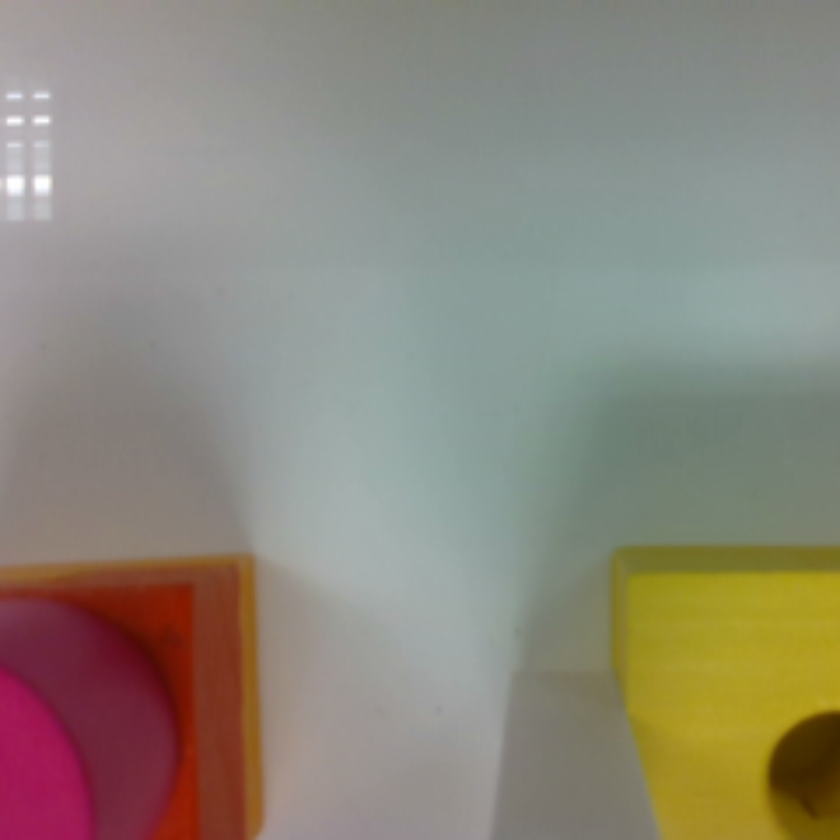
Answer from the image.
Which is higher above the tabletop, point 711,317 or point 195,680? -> point 195,680
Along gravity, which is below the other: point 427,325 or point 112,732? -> point 427,325
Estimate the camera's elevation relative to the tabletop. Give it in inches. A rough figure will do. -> 6
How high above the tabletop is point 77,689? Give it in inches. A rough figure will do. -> 2
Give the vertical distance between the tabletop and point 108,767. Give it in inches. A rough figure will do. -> 2
